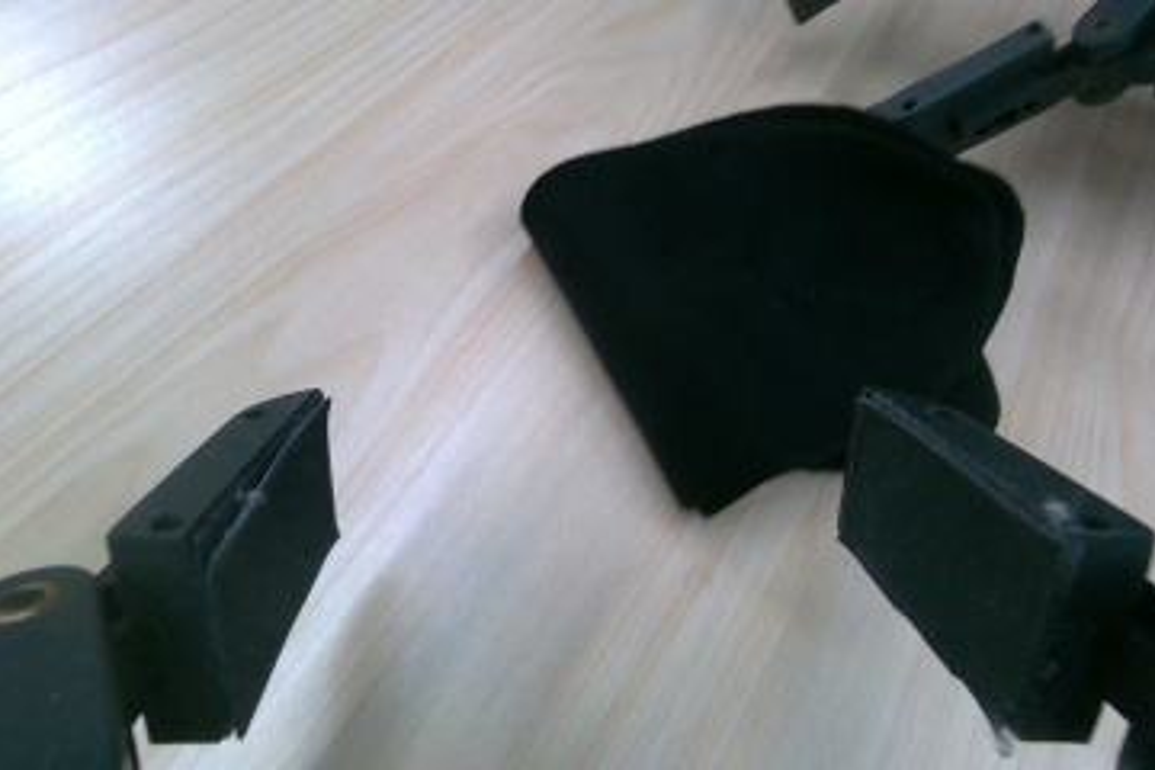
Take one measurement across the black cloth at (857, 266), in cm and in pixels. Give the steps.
Actual size ≈ 9.4 cm
Endpoints: (599, 350), (1020, 214)
Apparent size = sqrt((1020 - 599)^2 + (350 - 214)^2) = 442 px
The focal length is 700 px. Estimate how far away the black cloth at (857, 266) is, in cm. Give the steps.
Depth = focal length * actual size / apparent size = 700 * 9.4 / 442 = 14.9 cm
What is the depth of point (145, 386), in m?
0.151
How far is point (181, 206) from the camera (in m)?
0.176
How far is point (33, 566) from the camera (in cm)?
13.1
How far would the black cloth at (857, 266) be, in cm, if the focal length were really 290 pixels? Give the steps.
Depth = focal length * actual size / apparent size = 290 * 9.4 / 442 = 6.2 cm
